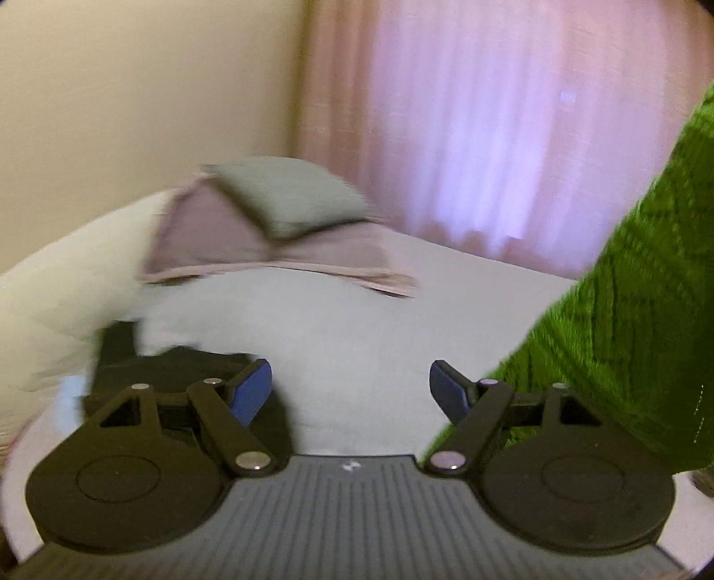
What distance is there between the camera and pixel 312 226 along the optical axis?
2.840 feet

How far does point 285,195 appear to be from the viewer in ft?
2.709

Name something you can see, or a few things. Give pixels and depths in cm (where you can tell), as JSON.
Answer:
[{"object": "pale bed sheet", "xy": [357, 330], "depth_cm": 72.3}, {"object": "mauve pillow", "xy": [250, 241], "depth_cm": 83.7}, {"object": "white duvet", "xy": [67, 286], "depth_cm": 56.8}, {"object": "grey cushion", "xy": [286, 196], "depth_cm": 82.2}, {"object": "dark garment", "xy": [147, 370], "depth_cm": 53.5}, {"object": "green knitted sweater", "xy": [625, 312]}]

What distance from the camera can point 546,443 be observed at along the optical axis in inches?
2.40

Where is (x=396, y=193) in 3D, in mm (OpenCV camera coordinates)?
(232, -487, 1660)

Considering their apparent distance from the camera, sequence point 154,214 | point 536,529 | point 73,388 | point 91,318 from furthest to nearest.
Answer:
point 154,214, point 91,318, point 73,388, point 536,529

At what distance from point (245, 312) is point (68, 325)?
0.437m

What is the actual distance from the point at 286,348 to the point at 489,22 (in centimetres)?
162.1

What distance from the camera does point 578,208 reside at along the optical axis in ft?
4.594

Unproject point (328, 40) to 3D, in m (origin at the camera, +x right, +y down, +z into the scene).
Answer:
(-0.109, -1.205, 1.304)

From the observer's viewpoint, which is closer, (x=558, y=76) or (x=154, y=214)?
(x=154, y=214)

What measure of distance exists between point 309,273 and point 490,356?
1.623ft

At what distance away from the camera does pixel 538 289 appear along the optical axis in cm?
106.6

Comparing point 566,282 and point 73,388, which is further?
point 566,282

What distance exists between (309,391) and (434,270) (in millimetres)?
668

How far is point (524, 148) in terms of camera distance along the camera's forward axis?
1.363m

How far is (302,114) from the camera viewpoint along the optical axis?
154.8cm

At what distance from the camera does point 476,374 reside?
70.2 centimetres
